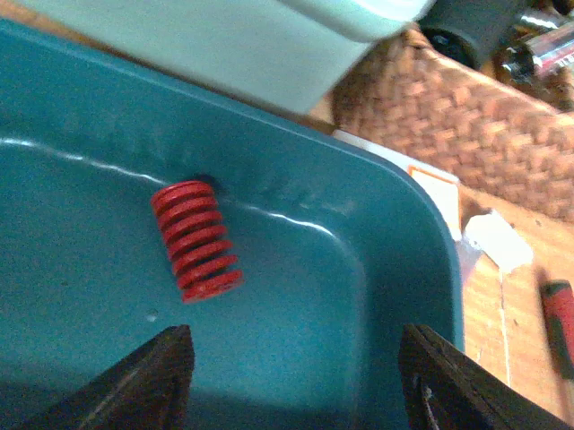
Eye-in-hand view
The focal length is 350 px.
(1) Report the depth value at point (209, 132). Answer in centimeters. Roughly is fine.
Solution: About 15cm from the camera.
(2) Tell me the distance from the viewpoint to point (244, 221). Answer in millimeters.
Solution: Estimated at 192mm.
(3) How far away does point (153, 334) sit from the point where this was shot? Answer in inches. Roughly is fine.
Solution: Looks like 6in.
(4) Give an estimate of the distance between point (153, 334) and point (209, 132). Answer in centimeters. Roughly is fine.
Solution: It comes to 10cm.
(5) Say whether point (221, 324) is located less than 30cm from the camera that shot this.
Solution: Yes.
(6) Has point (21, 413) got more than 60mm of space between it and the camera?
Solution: Yes.
